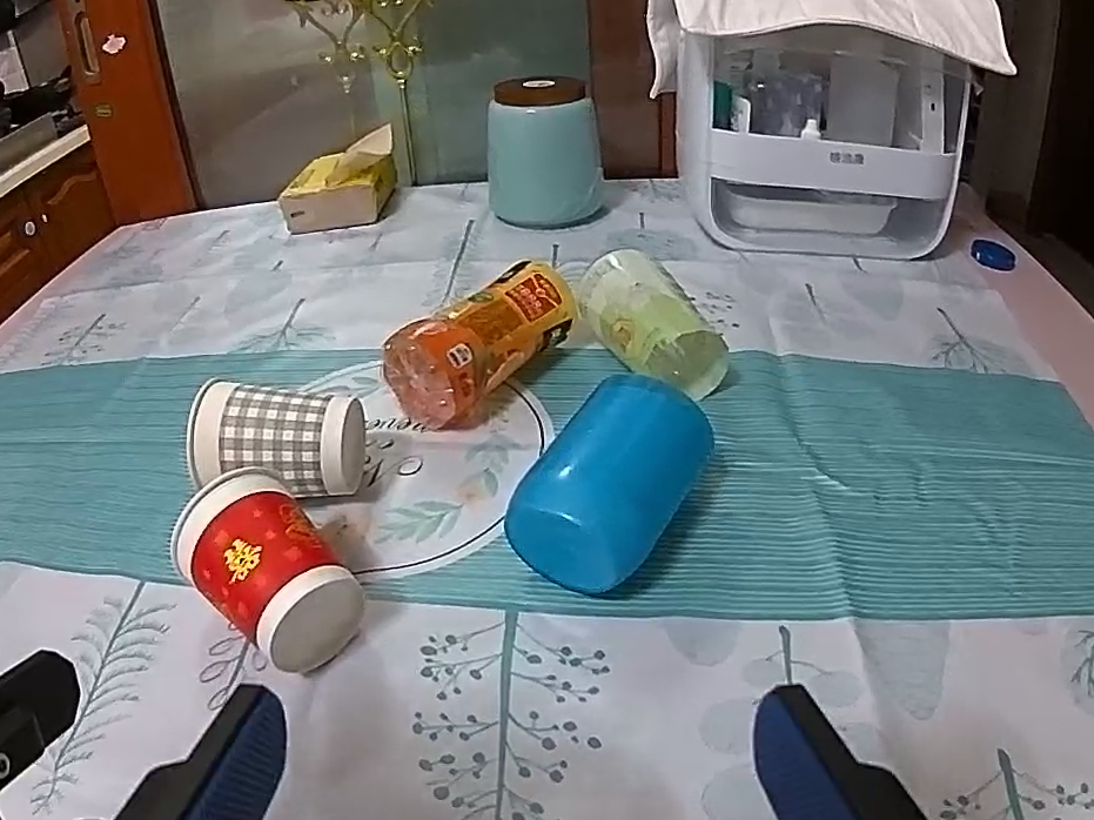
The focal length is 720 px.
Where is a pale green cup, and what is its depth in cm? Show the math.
Position in the image: (653, 321)
Endpoints: (619, 361), (686, 294)
Span in the image = sqrt((686 - 619)^2 + (361 - 294)^2) = 95 px
True span: about 5.9 cm
Depth = focal length * true span / span in the image = 720 * 5.9 / 95 = 44.7 cm
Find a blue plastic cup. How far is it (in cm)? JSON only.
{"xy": [612, 483], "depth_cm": 31.4}
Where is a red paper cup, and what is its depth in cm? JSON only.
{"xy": [268, 569], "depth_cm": 28.7}
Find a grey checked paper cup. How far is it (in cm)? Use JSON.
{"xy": [277, 432], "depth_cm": 35.6}
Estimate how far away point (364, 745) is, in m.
0.286
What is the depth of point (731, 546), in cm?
35.3
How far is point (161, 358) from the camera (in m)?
0.537
